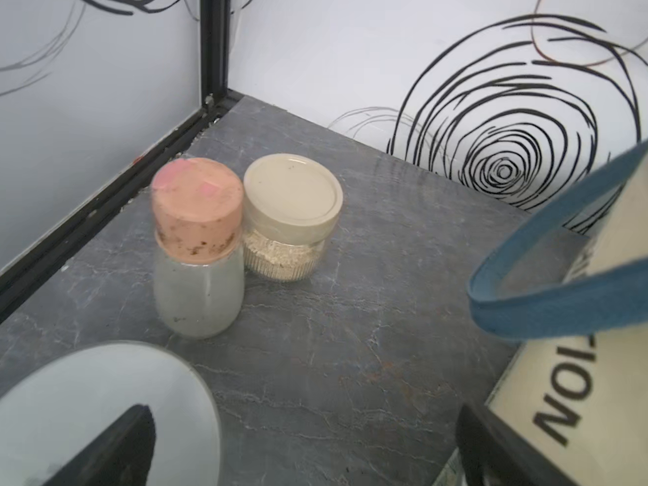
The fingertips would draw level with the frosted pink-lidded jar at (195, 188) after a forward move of 11 centimeters.
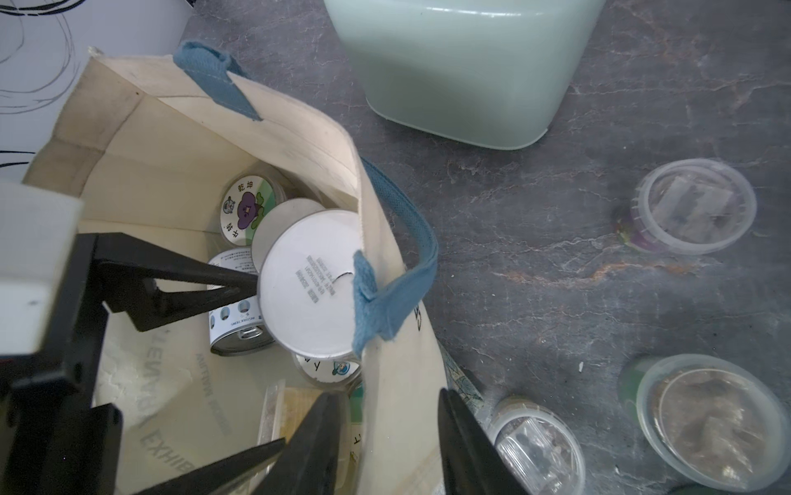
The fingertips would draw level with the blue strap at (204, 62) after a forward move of 12 centimeters.
